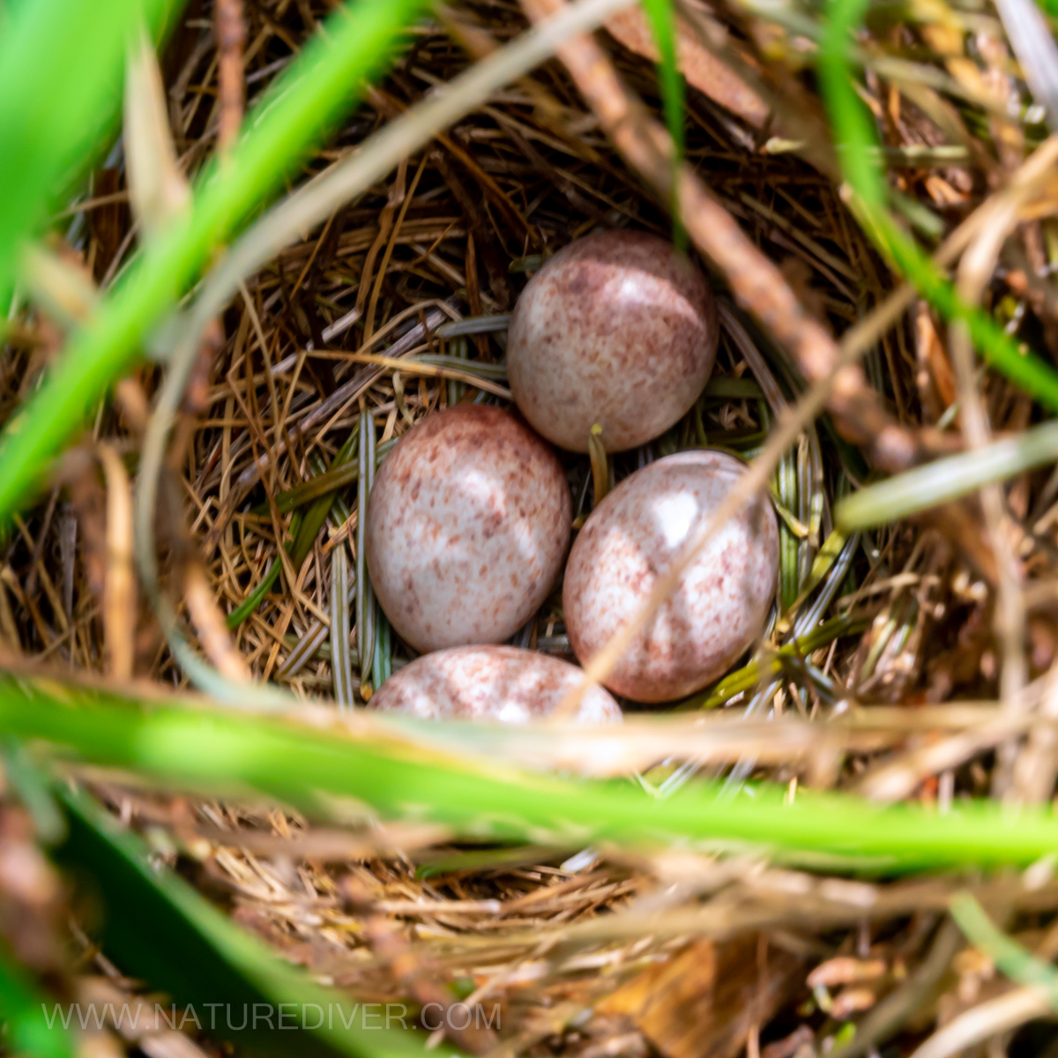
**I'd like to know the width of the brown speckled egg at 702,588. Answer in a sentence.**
From the image, the width of the brown speckled egg at 702,588 is estimated at 15 mm.

